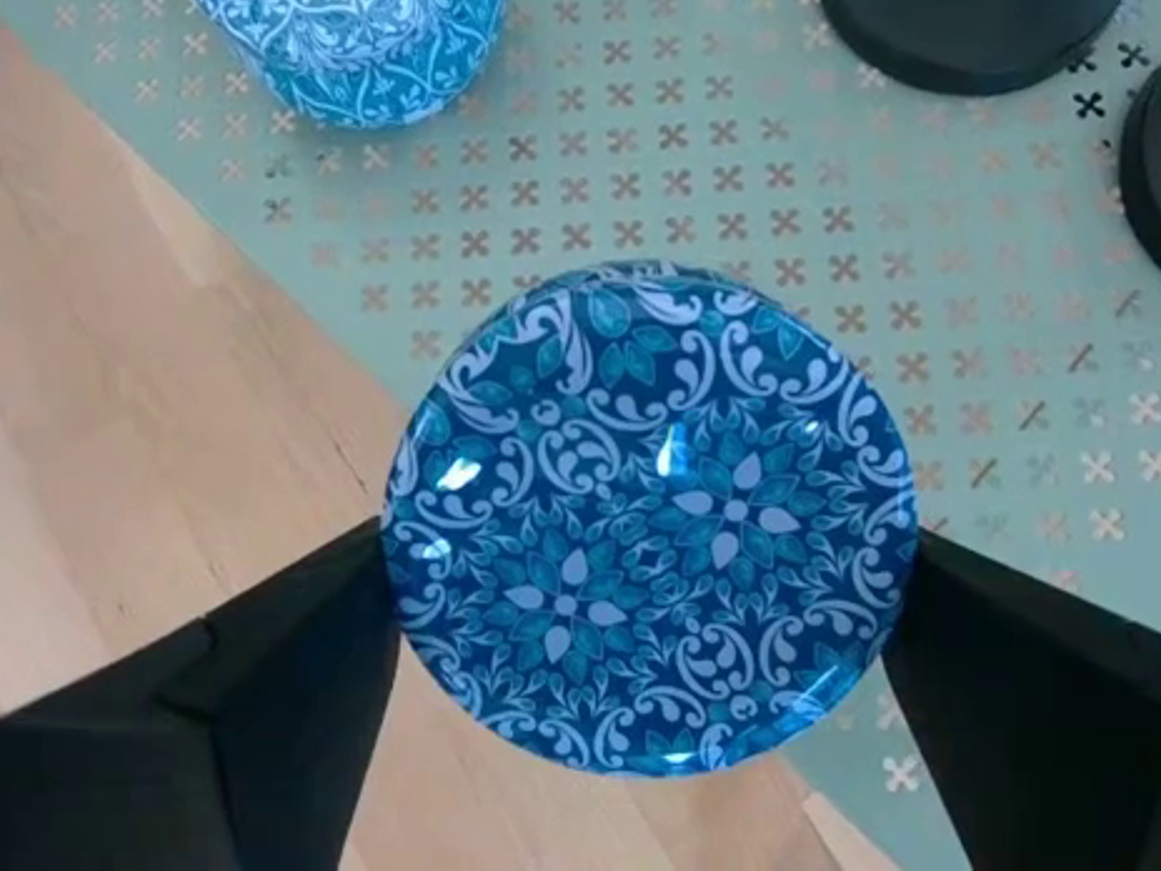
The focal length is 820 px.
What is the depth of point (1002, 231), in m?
0.169
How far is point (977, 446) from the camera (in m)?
0.161
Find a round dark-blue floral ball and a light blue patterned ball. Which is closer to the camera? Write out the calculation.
Round dark-blue floral ball: at (646, 511), depth ≈ 9.0 cm
Light blue patterned ball: at (349, 28), depth ≈ 16.0 cm
Depths: 9.0 < 16.0
Closer to the camera: round dark-blue floral ball
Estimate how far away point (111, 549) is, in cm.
31.2
